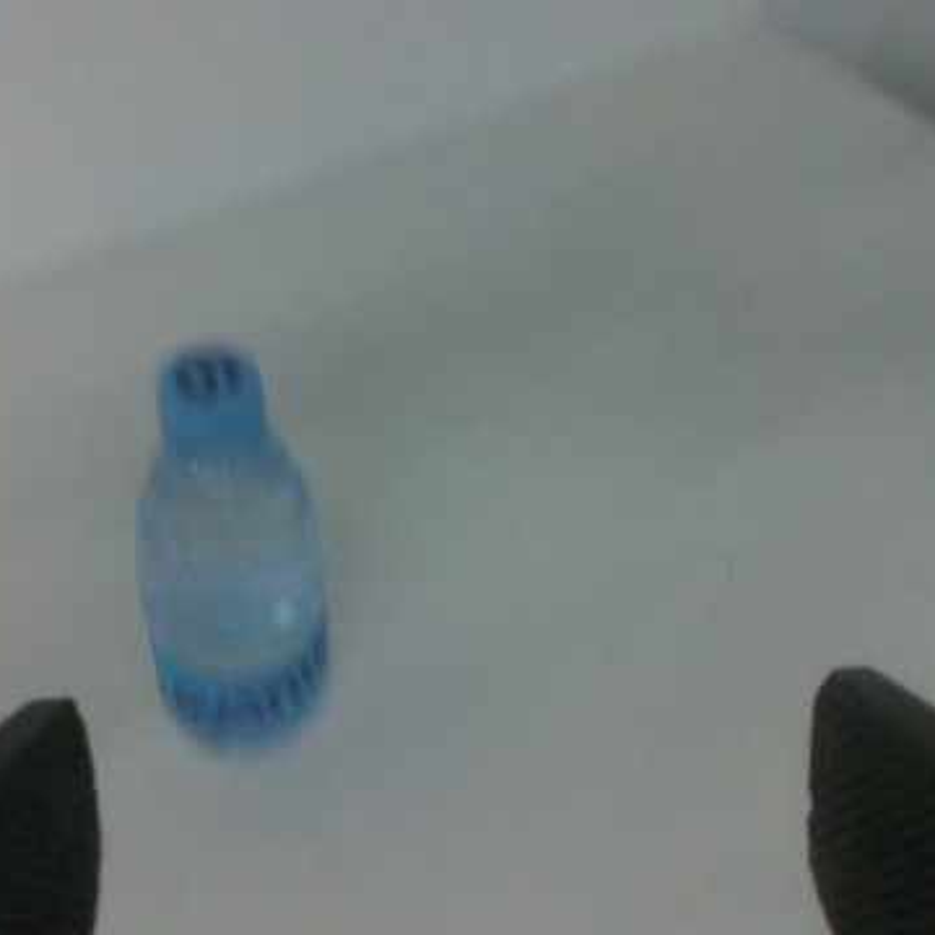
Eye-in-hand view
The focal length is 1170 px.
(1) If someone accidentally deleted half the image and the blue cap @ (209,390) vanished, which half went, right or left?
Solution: left
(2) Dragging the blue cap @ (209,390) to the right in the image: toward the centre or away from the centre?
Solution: toward the centre
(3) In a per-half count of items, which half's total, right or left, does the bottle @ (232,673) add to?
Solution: left
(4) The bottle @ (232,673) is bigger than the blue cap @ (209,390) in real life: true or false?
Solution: true
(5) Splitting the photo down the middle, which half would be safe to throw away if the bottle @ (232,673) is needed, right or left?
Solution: right
